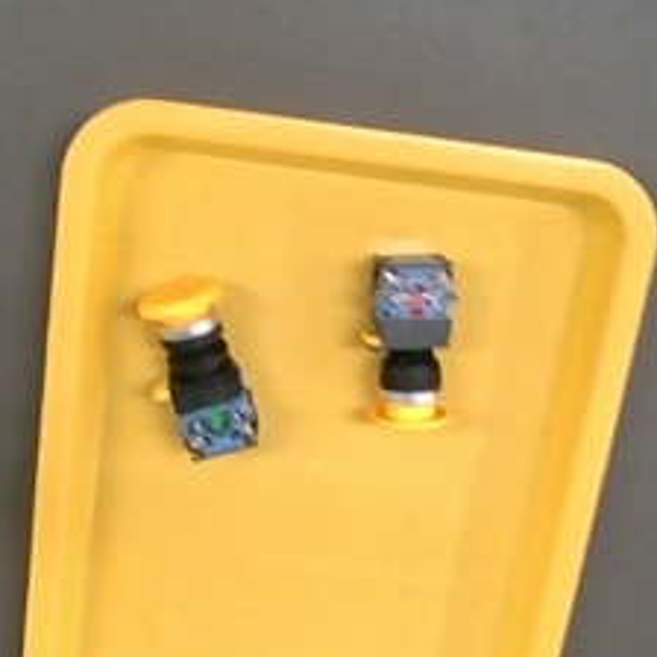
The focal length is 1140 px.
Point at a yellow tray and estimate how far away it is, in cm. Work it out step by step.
Location: (318, 655)
Opposite edges: (40, 424), (599, 494)
Apparent size = sqrt((599 - 40)^2 + (494 - 424)^2) = 563 px
True size ≈ 26.7 cm
Distance from the camera = focal length * true size / apparent size = 1140 * 26.7 / 563 = 54.1 cm
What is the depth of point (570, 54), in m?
0.510
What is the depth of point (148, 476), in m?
0.559
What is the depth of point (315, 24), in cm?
50.0
